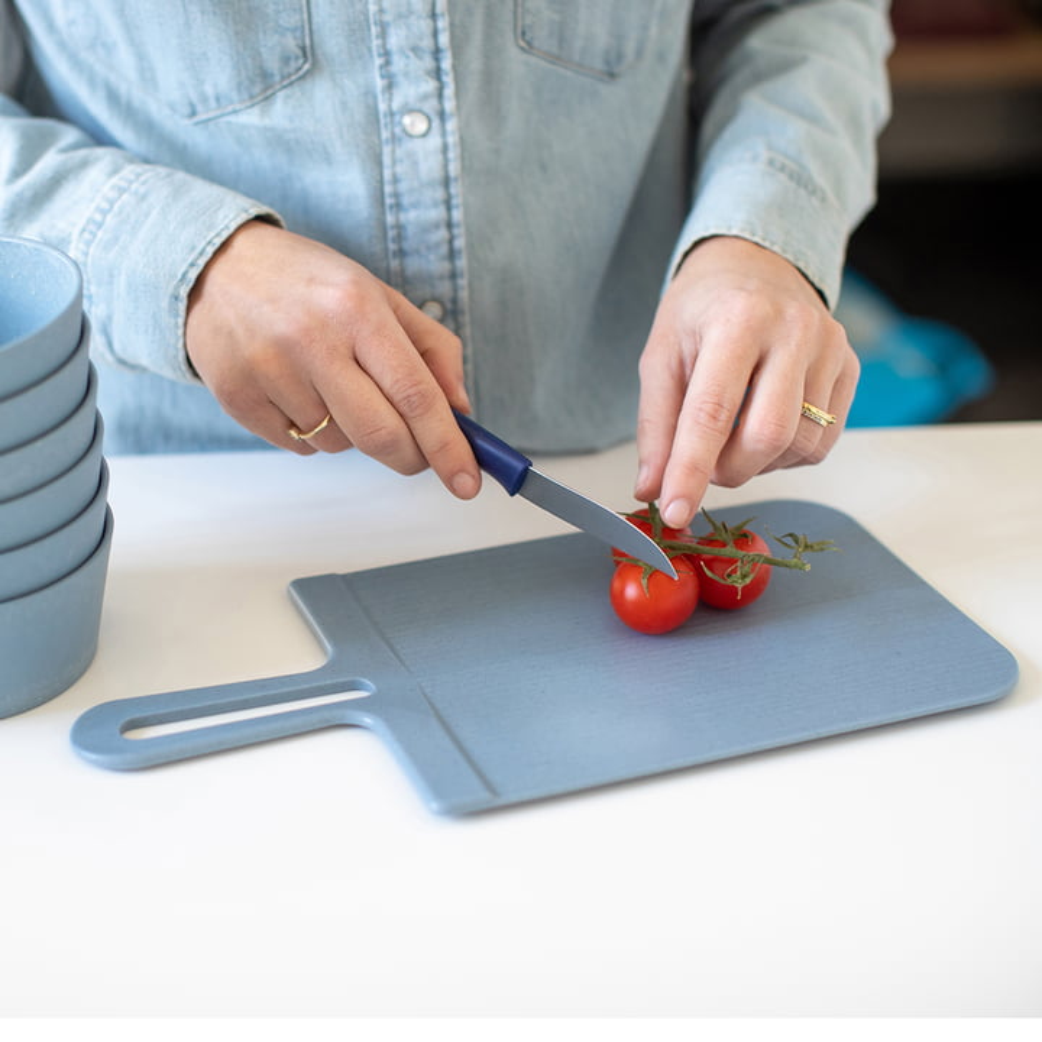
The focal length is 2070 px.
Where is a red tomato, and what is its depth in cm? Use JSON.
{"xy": [654, 598], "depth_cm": 90.8}
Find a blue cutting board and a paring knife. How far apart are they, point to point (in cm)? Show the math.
Blue cutting board: pixel (579, 675), depth: about 89.9 cm
Paring knife: pixel (557, 497), depth: about 93.8 cm
Offset in the image plane: about 7.8 cm
Depth offset = 93.8 - 89.9 = 3.9 cm
Total distance = sqrt(offset in the image plane^2 + depth offset^2) = sqrt(7.8^2 + 3.9^2) = 8.7 cm
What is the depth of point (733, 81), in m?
1.142
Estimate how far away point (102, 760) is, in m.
0.845
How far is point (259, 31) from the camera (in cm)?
101.5
